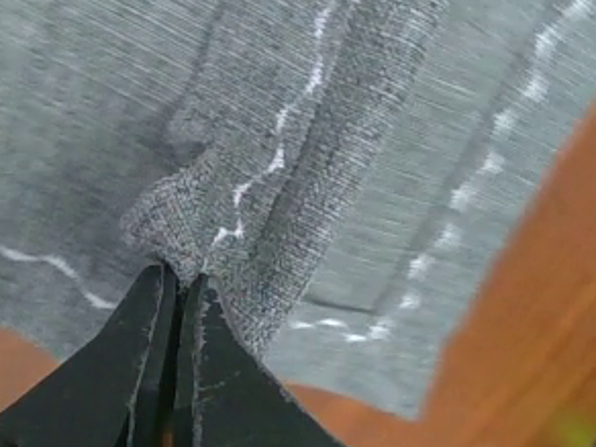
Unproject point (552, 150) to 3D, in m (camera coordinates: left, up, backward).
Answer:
(-0.068, 0.020, -0.220)

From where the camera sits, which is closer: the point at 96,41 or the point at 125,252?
the point at 96,41

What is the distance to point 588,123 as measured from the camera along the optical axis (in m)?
0.220

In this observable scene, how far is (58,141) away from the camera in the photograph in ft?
0.569

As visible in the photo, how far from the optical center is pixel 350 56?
180 millimetres

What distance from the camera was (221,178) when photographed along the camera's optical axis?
17.8cm

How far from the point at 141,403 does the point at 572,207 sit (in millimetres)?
174

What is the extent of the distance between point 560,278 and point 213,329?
0.515 feet

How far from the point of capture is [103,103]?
0.566ft

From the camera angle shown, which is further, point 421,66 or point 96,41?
point 421,66

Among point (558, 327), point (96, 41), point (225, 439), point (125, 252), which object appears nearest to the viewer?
point (225, 439)

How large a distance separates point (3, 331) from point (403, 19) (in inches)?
4.98

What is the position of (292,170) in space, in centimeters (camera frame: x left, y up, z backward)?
(0.1, 1.2, -18.5)

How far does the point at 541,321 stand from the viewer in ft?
0.808

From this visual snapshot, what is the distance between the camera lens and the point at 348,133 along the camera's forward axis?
18.6 cm

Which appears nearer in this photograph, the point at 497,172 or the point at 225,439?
the point at 225,439

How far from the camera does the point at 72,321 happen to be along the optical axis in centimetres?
19.6

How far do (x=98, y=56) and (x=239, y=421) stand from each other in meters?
0.109

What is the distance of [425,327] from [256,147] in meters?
0.084

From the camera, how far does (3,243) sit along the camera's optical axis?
182 mm

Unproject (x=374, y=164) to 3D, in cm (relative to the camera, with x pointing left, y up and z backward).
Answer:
(-1.9, 1.5, -19.9)

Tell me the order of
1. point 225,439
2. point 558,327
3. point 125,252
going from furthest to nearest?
point 558,327, point 125,252, point 225,439

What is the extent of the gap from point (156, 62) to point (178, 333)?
0.265ft
